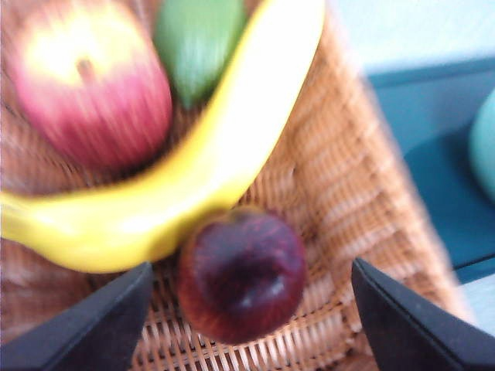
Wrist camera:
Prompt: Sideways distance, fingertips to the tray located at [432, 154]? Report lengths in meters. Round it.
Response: 0.13 meters right

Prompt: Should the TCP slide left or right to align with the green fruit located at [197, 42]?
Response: Left

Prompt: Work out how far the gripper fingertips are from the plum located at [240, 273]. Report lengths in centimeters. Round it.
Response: 2 centimeters

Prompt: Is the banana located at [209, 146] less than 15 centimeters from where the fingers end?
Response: Yep

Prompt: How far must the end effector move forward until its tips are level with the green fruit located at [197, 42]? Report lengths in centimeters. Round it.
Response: 11 centimeters

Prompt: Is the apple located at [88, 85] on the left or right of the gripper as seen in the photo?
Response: Left

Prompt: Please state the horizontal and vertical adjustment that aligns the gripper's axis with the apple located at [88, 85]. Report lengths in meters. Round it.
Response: 0.08 meters left and 0.06 meters up

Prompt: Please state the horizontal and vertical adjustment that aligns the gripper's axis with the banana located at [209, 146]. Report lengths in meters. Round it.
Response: 0.02 meters left and 0.03 meters up

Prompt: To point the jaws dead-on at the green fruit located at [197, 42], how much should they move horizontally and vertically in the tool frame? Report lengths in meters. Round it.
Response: 0.03 meters left and 0.08 meters up

